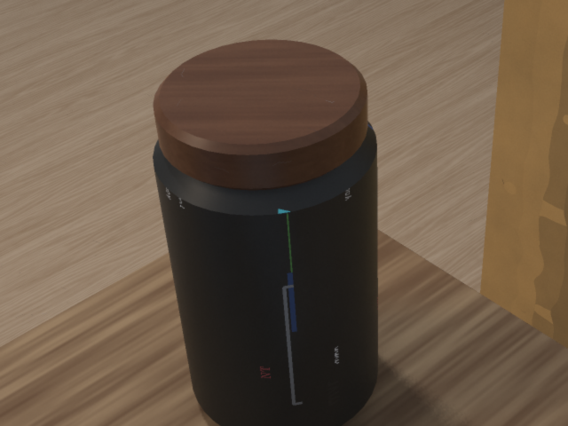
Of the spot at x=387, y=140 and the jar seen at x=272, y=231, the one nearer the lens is the jar seen at x=272, y=231.
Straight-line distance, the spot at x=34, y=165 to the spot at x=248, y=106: 191 centimeters.
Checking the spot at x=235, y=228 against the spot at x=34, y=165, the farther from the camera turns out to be the spot at x=34, y=165.
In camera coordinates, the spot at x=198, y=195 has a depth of 27 centimeters.
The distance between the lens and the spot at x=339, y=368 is 31 centimeters.
